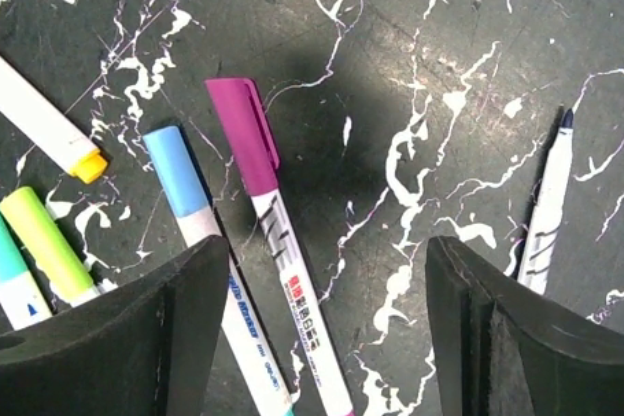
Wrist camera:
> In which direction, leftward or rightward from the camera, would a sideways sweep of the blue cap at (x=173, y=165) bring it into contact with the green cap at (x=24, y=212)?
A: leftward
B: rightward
A: leftward
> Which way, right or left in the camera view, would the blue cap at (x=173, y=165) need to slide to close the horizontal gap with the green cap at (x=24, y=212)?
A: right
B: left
B: left
